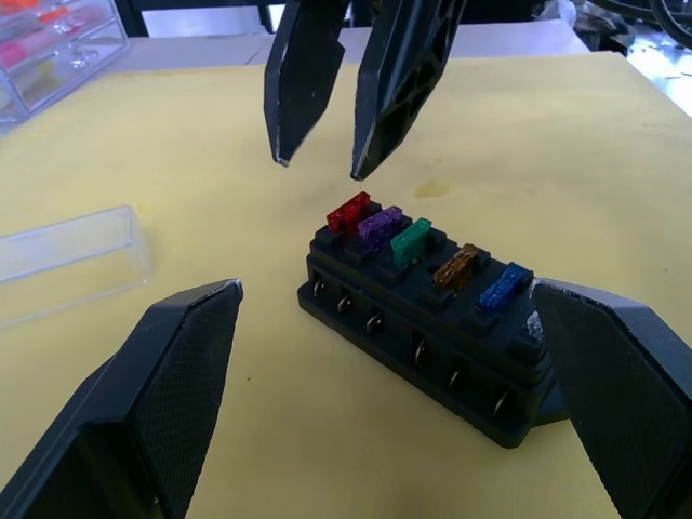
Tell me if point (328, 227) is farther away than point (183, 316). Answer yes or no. Yes.
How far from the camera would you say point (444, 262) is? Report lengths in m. 0.151
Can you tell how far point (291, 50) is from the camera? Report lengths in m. 0.145
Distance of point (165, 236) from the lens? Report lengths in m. 0.225
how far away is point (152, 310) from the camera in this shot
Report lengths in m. 0.075
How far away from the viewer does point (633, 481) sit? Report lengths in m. 0.066
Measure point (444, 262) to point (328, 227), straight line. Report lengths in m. 0.048
